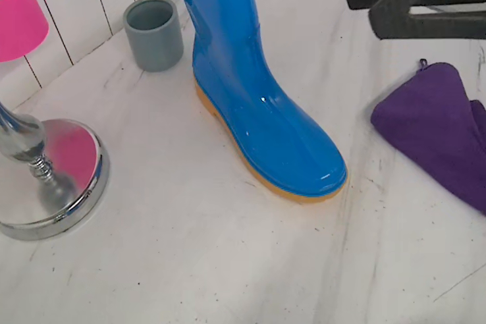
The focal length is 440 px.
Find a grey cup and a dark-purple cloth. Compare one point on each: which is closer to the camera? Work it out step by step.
Grey cup: pixel (151, 20), depth ≈ 61.2 cm
Dark-purple cloth: pixel (458, 141), depth ≈ 45.1 cm
Depths: 45.1 < 61.2
Answer: dark-purple cloth
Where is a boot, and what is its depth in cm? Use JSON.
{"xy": [287, 149], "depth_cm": 45.7}
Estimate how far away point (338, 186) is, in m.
0.45
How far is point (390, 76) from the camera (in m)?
0.56
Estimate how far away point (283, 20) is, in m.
0.64
